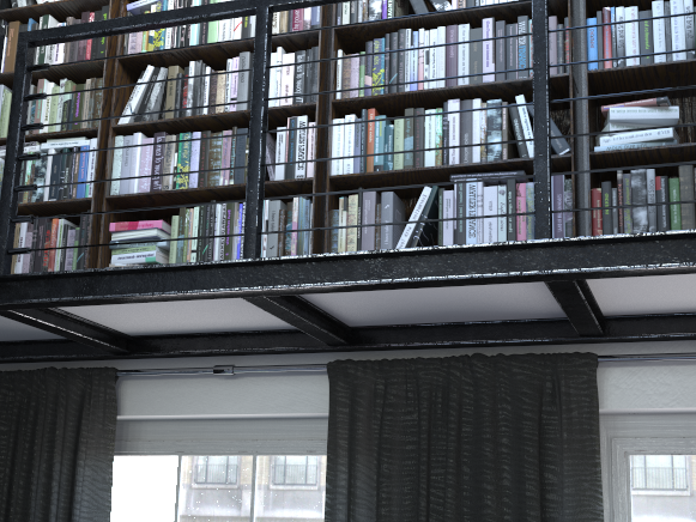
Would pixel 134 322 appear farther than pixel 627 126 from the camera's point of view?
Yes

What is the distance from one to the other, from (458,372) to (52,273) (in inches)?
53.8

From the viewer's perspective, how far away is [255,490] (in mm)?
3971

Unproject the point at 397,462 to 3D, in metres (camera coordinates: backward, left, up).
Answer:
(-3.58, -0.17, -0.68)

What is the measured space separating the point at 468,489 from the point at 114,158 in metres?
1.83

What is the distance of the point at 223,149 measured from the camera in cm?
394

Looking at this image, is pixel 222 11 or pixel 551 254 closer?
pixel 551 254

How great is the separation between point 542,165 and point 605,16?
1025 millimetres

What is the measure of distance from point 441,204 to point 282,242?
580 millimetres

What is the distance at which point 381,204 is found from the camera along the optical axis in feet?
12.0

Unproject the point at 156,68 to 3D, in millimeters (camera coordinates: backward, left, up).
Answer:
(-4135, 741, 743)

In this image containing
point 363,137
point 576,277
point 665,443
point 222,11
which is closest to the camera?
point 576,277

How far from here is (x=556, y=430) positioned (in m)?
3.46

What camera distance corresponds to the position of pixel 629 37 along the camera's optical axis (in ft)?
11.5

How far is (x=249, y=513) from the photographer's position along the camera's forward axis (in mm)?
3966

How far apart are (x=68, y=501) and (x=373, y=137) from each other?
1.75m

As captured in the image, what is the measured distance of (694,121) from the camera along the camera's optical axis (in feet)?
11.9

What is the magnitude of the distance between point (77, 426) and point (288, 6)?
1.82m

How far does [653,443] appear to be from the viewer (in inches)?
139

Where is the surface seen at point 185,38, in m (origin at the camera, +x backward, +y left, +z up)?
(-4.14, 0.63, 0.86)

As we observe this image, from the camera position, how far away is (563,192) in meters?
3.46

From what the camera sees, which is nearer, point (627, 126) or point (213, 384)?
point (627, 126)

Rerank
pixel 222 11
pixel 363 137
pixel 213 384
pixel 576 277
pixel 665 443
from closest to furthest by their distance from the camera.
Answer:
pixel 576 277, pixel 222 11, pixel 665 443, pixel 363 137, pixel 213 384
